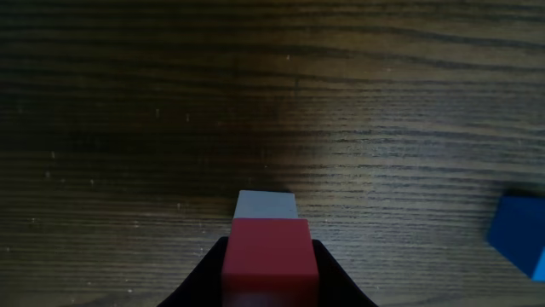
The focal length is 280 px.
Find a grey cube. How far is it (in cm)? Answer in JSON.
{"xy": [266, 205], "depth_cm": 11.9}
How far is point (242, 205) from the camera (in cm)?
11.7
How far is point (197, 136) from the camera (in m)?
0.123
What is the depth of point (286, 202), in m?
0.122
